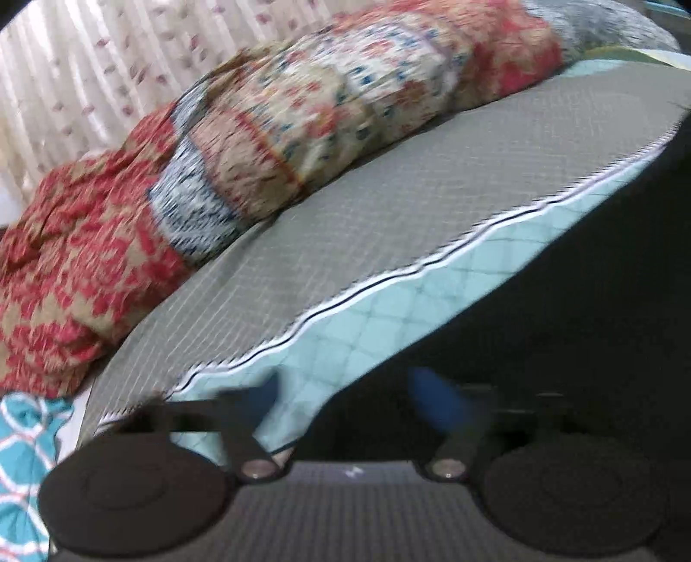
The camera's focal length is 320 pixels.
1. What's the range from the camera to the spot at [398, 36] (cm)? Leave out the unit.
31.2
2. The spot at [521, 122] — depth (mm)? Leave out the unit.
291
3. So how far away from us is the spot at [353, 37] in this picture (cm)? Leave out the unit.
34.7
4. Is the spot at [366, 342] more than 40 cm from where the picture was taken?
nope
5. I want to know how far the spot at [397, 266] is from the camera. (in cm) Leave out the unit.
22.3
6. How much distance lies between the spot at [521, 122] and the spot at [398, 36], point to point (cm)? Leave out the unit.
19.3
